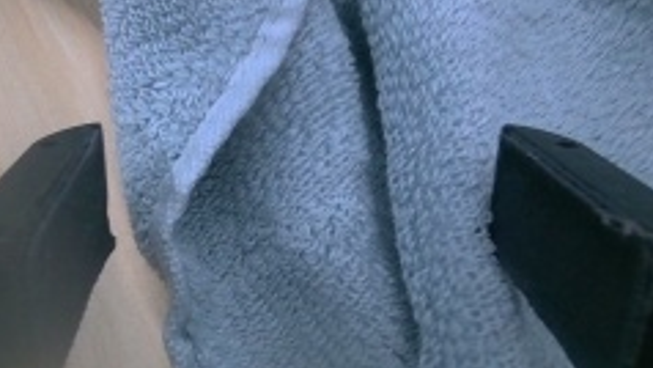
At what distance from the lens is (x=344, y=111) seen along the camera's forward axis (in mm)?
114

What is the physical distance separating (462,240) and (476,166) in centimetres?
1.2

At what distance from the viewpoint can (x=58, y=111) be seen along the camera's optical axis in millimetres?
153

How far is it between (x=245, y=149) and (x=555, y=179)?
54 millimetres

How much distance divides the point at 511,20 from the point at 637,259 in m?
0.068

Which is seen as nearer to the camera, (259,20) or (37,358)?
(37,358)

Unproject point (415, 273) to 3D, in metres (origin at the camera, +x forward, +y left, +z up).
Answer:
(0.092, -0.013, -0.013)

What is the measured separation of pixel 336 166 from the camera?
98 mm

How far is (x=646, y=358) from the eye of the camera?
7.1 centimetres

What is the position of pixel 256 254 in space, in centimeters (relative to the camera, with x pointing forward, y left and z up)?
(10.9, 1.3, -1.2)

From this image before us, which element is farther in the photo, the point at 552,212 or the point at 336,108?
the point at 336,108

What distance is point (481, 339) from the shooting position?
8.9 cm

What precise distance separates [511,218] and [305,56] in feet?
0.175

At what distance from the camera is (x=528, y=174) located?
0.085 metres

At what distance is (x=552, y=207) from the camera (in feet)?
0.266

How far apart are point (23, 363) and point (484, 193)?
0.225ft

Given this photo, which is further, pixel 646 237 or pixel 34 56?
pixel 34 56

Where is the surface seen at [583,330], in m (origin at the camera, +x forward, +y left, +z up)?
(0.077, -0.030, -0.017)

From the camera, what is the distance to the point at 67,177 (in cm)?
8.0

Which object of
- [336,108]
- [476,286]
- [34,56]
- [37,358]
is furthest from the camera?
[34,56]

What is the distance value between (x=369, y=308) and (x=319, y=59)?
55mm

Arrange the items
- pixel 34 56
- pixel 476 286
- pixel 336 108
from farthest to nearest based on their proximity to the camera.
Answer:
pixel 34 56 → pixel 336 108 → pixel 476 286

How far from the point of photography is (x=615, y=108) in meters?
0.117
